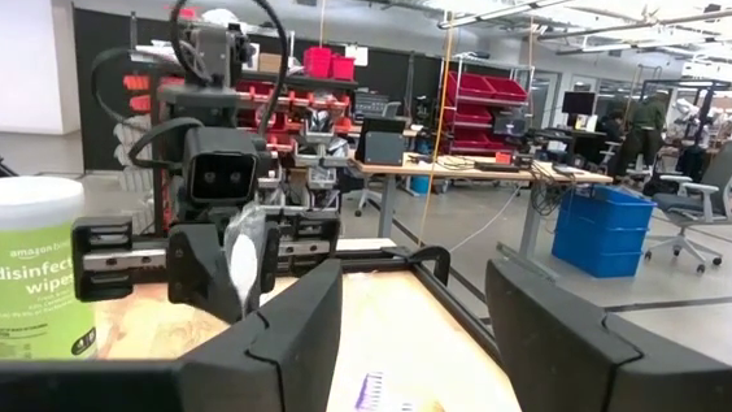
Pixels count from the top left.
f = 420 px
**Question:** Q: distance between the surface at 606,40 and the surface at 314,228, in cm? A rough figure will do.
**Answer:** Around 657 cm, point to point.

**Question:** How far is the surface at 659,263 from me, looking through this camera, in cm? A rough figure will do.
**Answer:** Looks like 343 cm.

**Question:** Find which of the surface at 314,228 and the surface at 606,40 lies farther from the camera.
**Answer:** The farther one is the surface at 606,40.

